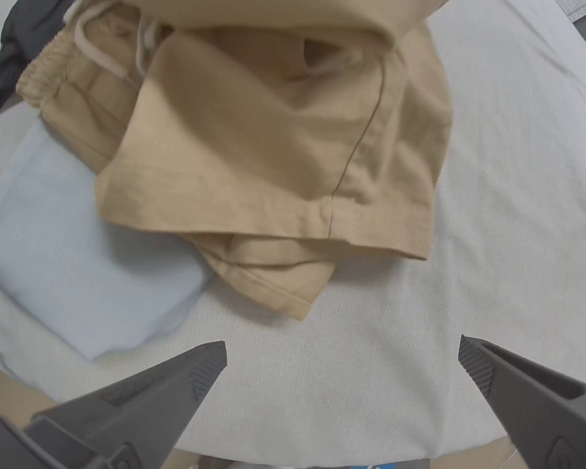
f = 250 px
Is the spot at pixel (358, 354) nearer the camera than the spot at pixel (346, 231), or is it the reverse? Answer in a sentence.
That's the spot at pixel (346, 231).
Tell me if the spot at pixel (281, 239) is farther away than the spot at pixel (482, 323). Write 1 for yes and 0 for no.
0
The spot at pixel (294, 139) is how far from the camera, in inches? Answer in a sentence.
I'd estimate 4.2 in.
the depth at the spot at pixel (459, 119), in inches? Tell me briefly.
Estimated at 8.2 in.
Report the point-to-point distance between the spot at pixel (527, 243) and the spot at pixel (358, 354). Use inches. Answer in a sentence.
It comes to 9.9 in.
